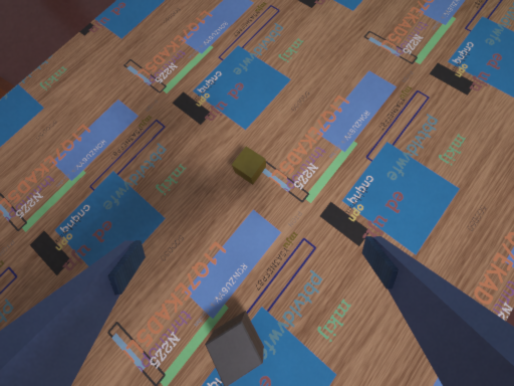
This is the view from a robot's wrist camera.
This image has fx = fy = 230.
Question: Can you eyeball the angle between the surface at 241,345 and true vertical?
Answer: 90 degrees

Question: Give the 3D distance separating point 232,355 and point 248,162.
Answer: 0.17 m

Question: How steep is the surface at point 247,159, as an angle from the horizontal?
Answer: 0 degrees

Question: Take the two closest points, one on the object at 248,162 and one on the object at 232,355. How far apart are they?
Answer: 0.13 m

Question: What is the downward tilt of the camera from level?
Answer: 76 degrees

